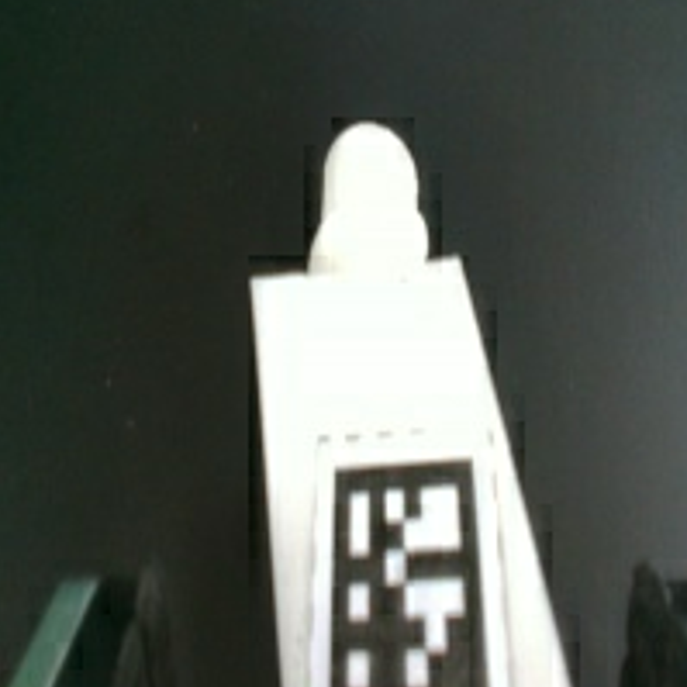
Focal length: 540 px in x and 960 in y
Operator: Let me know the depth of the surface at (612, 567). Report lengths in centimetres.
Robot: It's roughly 10.1 centimetres from the lens.
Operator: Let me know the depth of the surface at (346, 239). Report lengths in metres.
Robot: It's roughly 0.102 metres from the lens.
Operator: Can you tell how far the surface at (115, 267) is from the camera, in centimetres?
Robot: Looks like 14.9 centimetres.
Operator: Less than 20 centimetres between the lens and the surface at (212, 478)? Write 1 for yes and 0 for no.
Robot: 1
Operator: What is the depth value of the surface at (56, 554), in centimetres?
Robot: It's 12.3 centimetres away.
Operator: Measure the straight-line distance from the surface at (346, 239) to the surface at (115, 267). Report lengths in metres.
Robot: Looks like 0.077 metres.
